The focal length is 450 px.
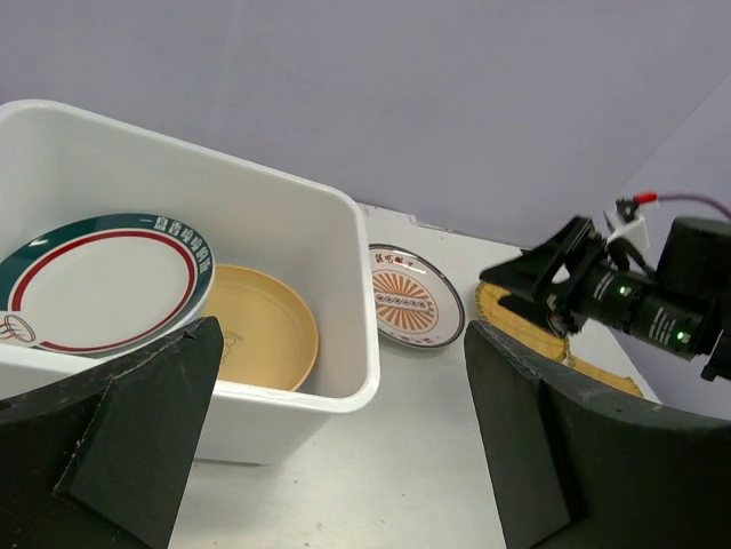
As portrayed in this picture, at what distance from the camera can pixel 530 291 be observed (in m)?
0.44

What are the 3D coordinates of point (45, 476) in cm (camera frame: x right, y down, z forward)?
(-4.8, 3.1, 6.9)

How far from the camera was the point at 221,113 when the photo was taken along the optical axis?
0.67m

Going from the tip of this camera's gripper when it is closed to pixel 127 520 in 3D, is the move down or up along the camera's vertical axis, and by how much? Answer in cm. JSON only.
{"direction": "down", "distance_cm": 3.4}

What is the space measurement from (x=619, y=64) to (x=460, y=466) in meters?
0.69

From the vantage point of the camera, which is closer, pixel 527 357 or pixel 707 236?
pixel 527 357

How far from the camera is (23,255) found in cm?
41.6

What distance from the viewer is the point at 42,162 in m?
0.44

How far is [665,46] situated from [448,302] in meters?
0.56

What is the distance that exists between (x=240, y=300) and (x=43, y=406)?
421 millimetres

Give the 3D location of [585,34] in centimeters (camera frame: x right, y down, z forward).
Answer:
(35.5, -37.9, 68.9)

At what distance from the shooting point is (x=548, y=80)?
73.6 centimetres

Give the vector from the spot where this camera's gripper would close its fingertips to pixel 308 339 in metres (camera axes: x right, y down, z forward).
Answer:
(-0.044, 0.046, 0.317)

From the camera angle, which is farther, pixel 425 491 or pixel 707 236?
pixel 425 491

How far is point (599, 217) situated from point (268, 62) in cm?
78.7

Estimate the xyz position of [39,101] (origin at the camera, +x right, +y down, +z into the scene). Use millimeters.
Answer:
(-294, -164, 411)

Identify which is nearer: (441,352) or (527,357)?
(527,357)

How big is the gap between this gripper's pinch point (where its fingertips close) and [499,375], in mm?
56

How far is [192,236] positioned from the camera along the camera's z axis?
0.47 metres

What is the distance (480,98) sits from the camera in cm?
73.7

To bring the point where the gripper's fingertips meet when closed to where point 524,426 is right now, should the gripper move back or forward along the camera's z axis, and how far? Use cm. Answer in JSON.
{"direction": "back", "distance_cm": 5.3}

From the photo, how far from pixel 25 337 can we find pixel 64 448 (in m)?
0.39

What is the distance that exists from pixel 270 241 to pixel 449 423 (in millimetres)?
311

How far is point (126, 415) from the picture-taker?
0.302 feet

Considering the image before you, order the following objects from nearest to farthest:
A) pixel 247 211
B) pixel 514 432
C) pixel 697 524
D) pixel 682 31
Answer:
pixel 697 524 → pixel 514 432 → pixel 247 211 → pixel 682 31

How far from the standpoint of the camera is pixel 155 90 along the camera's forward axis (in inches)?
24.61

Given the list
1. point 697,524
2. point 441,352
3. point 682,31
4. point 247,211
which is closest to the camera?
point 697,524
